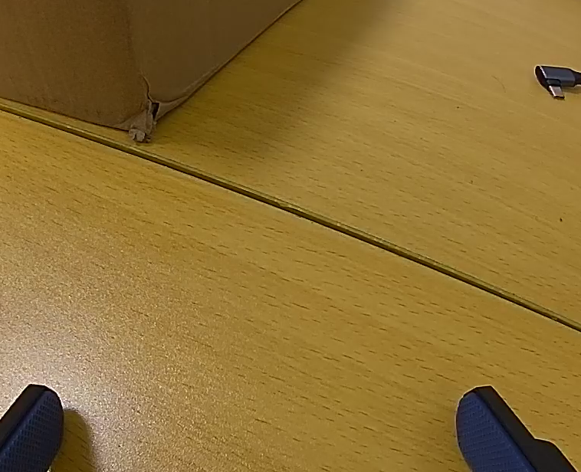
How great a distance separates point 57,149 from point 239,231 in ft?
0.29

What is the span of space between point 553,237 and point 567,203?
0.02 metres

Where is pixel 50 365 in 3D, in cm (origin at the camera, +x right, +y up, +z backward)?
(-6.8, -3.7, -11.8)

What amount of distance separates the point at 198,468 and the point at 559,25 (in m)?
0.36

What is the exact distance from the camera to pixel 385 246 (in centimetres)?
15.0

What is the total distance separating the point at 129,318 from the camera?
12.9 cm

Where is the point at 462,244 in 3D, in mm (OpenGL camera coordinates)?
(58, -3, -151)

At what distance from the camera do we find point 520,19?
0.908 feet

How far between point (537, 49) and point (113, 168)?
0.833 feet

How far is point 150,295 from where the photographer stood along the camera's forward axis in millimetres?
134

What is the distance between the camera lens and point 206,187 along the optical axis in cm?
16.2

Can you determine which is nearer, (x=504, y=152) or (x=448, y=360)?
(x=448, y=360)

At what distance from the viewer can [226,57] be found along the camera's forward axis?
20.4 centimetres

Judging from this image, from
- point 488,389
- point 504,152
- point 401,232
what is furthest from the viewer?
point 504,152

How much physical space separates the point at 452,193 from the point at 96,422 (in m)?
0.14

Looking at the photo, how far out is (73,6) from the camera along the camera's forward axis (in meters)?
0.13

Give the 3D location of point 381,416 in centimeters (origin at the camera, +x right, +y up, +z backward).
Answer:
(2.4, -4.7, -11.5)

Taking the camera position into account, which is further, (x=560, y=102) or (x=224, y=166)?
(x=560, y=102)

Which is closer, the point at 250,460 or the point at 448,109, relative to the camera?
the point at 250,460

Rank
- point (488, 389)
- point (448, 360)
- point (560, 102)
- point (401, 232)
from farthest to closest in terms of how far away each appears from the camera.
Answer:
1. point (560, 102)
2. point (401, 232)
3. point (448, 360)
4. point (488, 389)

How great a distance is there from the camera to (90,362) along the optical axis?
0.393 feet

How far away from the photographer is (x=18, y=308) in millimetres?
128

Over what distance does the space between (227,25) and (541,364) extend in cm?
17.9
